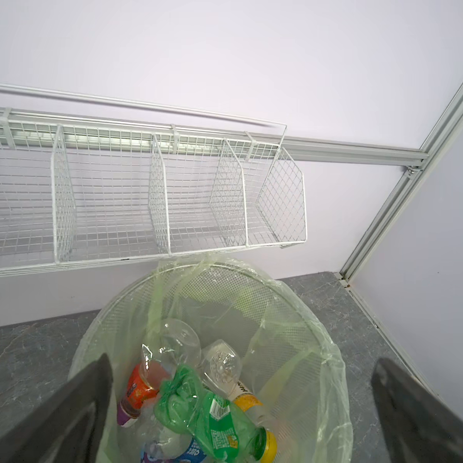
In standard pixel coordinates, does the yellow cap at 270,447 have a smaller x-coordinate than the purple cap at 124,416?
No.
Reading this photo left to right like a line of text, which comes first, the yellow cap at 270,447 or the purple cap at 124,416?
The purple cap.
